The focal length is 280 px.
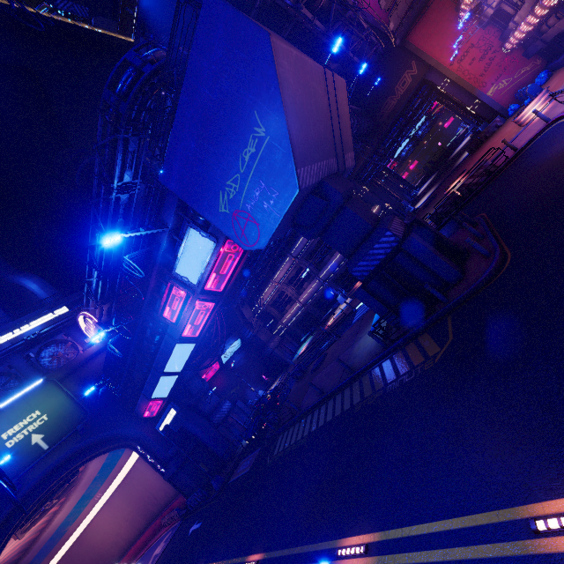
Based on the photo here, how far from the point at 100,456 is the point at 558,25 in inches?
2086

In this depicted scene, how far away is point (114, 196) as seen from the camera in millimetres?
22609

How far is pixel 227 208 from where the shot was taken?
1254 centimetres

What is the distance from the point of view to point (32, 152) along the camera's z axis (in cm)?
4906

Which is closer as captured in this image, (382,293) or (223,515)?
(382,293)

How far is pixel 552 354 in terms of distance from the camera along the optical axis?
19.9 ft

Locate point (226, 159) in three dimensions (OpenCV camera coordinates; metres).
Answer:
(-2.25, -5.02, 11.52)

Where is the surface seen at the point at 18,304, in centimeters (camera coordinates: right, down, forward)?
(-3931, 335, 4200)

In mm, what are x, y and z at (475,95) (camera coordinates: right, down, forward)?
(18574, -17897, 27078)

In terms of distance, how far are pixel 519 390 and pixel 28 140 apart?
70.6 m

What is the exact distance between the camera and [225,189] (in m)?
12.2

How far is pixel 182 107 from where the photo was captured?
1137cm

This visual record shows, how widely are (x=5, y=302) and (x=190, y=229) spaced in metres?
48.4

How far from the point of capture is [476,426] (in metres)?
6.45

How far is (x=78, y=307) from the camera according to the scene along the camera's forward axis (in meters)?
33.8

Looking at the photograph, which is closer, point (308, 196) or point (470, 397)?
point (470, 397)

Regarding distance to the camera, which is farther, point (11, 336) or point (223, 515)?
point (11, 336)

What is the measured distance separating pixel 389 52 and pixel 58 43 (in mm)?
61656

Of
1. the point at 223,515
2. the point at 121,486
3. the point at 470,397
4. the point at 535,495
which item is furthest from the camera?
the point at 121,486

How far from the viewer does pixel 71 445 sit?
2464 cm

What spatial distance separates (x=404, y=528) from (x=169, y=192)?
1478 cm

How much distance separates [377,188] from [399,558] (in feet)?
145

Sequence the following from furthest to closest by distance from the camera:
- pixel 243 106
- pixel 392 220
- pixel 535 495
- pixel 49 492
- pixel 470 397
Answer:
pixel 49 492, pixel 392 220, pixel 243 106, pixel 470 397, pixel 535 495
